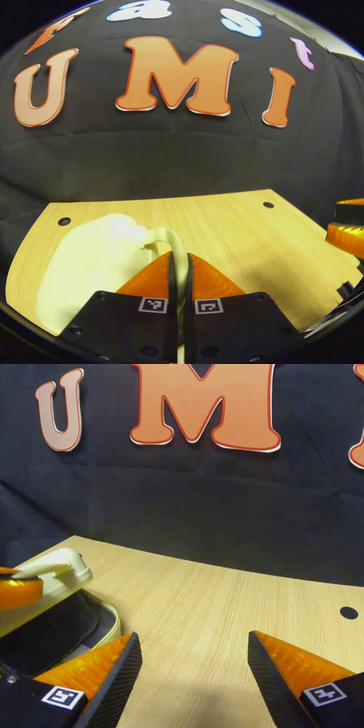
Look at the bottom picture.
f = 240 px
The direct distance between the surface at (142, 550) and the surface at (117, 571) works out to thirteen centimetres.
The actual distance between the surface at (209, 401) and the surface at (304, 629) is close to sixty-one centimetres.
Between the surface at (309, 416) and the surface at (142, 550), the lens is nearest to the surface at (309, 416).
The camera depth at the surface at (304, 629) is forty-six centimetres.
The nearer to the camera, of the surface at (274, 613) and the surface at (117, 571), is the surface at (274, 613).
Between the surface at (209, 401) and the surface at (225, 470), the greater distance from the camera belongs to the surface at (225, 470).
